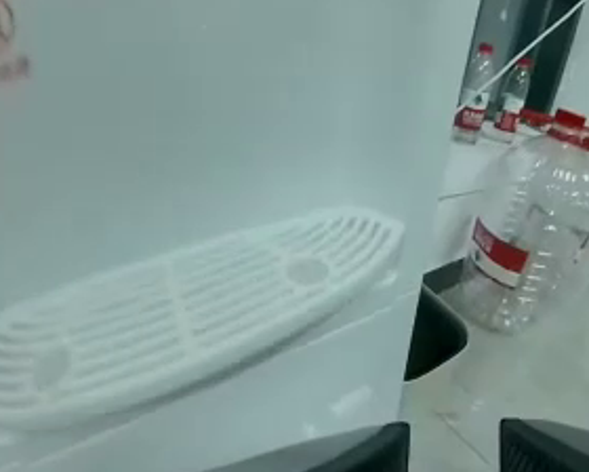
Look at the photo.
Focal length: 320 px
Is the gap between the camera and the spot at 545,110 smaller than 1600 millimeters? True or false? true
Is the gap between the camera and the spot at 436,306 smaller than 700 millimeters? True or false? true
Is the gap between the camera and the spot at 236,190 smaller than 80 millimeters? True or false? false
Is the gap between the camera and the spot at 436,315 smaller than 1000 millimeters? True or false? true
Is the gap between the camera and the spot at 503,361 smaller than 370 millimeters? True or false? false
Is the gap between the camera and the spot at 573,148 smaller than 180 millimeters? True or false? false
How much distance separates the camera from the spot at 245,110? ~145 millimeters
